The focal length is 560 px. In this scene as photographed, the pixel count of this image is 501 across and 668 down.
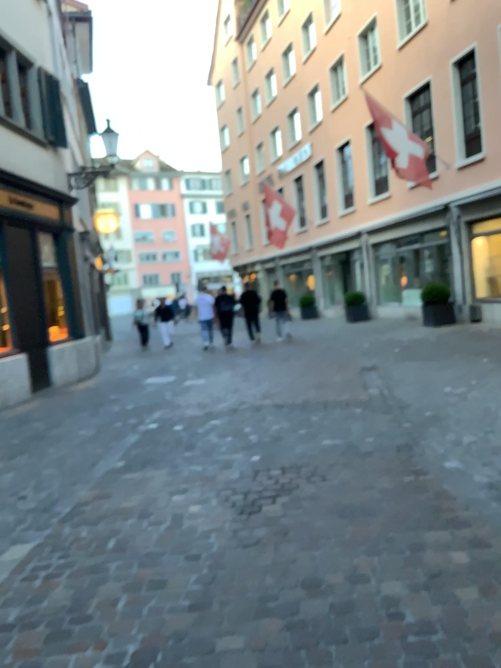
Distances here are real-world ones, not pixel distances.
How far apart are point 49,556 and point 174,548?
27.6 inches

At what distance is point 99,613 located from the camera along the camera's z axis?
238 cm

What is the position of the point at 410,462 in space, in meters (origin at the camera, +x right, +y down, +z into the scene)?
(1.14, 0.96, 3.99)

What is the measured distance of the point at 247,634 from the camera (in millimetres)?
2129

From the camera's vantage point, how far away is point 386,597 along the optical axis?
2.29 meters

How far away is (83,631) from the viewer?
226cm

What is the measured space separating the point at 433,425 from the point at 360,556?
2302 millimetres

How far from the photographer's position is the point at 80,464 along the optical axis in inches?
186

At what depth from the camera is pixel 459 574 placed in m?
2.44

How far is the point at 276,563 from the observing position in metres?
2.65

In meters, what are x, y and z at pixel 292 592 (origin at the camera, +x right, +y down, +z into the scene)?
(0.18, 1.13, 2.39)

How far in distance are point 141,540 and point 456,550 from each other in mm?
1639

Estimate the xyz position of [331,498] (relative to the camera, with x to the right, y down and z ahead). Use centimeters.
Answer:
(50, 105, 344)

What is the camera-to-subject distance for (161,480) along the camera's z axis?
409cm

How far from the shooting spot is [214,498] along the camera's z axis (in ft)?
11.8
